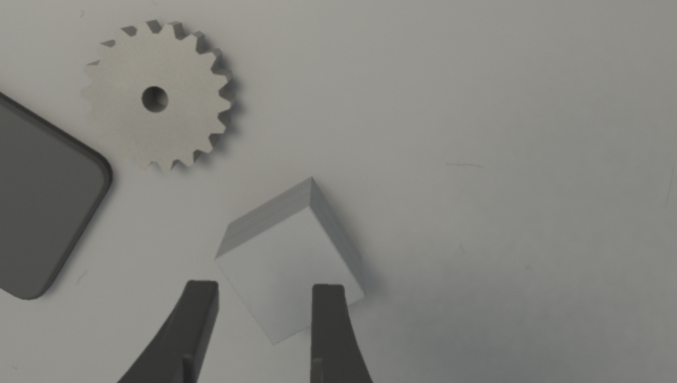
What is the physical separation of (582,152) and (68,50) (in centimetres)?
19.1

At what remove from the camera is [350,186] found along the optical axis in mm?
267

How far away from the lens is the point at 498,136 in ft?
0.860

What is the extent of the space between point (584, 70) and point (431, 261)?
89 millimetres

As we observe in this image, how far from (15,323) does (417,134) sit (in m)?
0.178

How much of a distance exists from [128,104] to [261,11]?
0.057m

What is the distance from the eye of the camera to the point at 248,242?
233 millimetres

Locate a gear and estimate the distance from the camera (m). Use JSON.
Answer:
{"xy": [137, 105], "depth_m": 0.241}

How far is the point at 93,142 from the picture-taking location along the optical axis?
0.855ft

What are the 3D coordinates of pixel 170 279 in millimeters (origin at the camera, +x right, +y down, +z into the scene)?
(-67, 35, 277)

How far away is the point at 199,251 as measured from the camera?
274mm

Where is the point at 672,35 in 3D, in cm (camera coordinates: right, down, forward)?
(11.6, -5.4, 25.2)

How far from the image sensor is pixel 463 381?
0.292 m

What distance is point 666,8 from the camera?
0.820ft

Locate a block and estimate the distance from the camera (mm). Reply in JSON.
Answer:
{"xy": [289, 259], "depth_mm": 235}

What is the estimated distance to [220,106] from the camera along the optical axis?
0.241 meters

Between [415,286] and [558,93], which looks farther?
[415,286]
